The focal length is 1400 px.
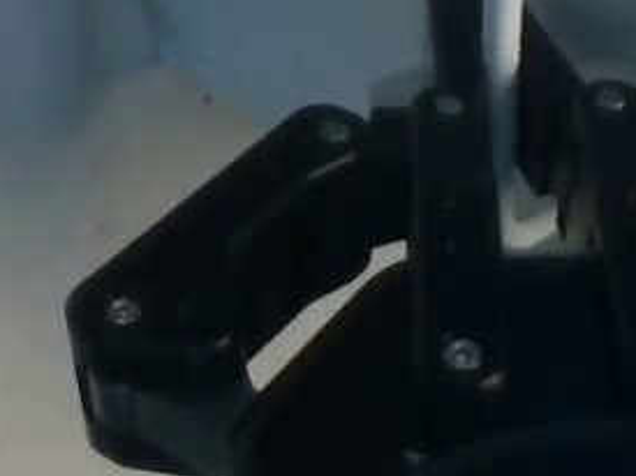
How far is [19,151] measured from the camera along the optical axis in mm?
562

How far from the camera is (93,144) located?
23.03 inches

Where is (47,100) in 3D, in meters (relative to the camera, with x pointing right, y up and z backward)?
(-0.108, 0.055, -0.559)

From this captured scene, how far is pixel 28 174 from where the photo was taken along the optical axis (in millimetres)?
571

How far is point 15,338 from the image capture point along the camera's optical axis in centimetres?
60.9

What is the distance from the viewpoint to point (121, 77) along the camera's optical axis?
57.9 cm

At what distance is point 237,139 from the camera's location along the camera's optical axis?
0.639 meters

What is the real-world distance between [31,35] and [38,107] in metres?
0.031

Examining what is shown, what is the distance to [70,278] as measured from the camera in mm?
613

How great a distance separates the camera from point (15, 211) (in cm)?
57.6

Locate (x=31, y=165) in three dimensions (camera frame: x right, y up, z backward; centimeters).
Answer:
(-11.7, 3.0, -56.9)
